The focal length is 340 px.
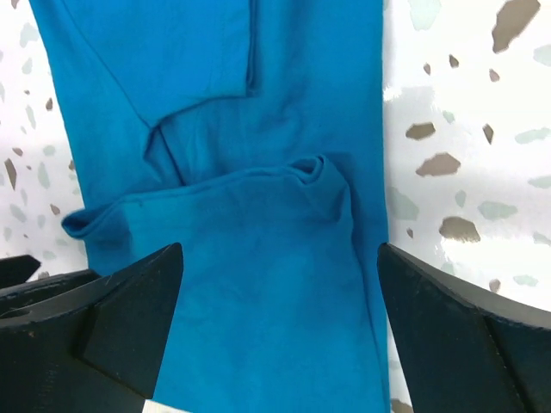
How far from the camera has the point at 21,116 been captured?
26.4 cm

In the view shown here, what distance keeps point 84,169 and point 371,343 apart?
0.750 feet

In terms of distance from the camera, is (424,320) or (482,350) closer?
(482,350)

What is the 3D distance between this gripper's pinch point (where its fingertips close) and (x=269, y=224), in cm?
5.3

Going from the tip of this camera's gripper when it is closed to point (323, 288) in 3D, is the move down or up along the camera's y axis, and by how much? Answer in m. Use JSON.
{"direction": "down", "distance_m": 0.028}

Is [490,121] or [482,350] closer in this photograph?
[482,350]

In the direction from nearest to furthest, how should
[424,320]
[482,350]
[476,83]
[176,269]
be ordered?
1. [482,350]
2. [424,320]
3. [176,269]
4. [476,83]

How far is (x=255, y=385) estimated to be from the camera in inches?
9.12

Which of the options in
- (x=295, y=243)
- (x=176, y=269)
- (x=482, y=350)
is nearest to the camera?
(x=482, y=350)

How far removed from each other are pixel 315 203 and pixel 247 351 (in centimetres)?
11.8

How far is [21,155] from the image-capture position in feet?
0.901

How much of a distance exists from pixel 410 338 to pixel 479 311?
0.139 ft

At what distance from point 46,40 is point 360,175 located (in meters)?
0.229

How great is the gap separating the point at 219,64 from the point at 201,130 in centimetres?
4.0

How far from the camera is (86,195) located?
25.1cm

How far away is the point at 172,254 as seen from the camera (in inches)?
5.38

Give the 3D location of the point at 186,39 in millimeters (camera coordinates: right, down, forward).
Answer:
(-55, -99, 192)

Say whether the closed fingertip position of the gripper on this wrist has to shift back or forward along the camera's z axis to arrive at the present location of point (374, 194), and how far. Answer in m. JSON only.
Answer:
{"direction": "forward", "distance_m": 0.036}

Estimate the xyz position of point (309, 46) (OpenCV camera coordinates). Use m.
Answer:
(0.014, -0.086, 0.176)

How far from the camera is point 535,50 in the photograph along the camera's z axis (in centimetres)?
15.1

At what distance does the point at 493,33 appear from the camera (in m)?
0.154

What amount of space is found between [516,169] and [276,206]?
0.403 ft

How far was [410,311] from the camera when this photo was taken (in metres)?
0.112

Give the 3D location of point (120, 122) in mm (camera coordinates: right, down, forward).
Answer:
(-106, -58, 219)

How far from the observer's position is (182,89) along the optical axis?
0.196 metres

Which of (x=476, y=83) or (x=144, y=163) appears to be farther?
(x=144, y=163)

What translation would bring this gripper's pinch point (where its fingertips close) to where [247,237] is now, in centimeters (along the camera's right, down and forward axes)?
(-2.0, -0.3, 5.7)
